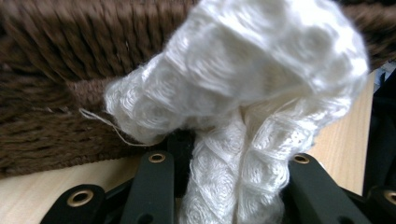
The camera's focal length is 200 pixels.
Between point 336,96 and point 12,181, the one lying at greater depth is point 12,181.
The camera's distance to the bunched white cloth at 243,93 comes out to 5.8 centimeters.
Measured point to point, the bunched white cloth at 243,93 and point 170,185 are 3.5 centimeters apart.
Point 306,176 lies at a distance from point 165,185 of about 4.5 centimeters.
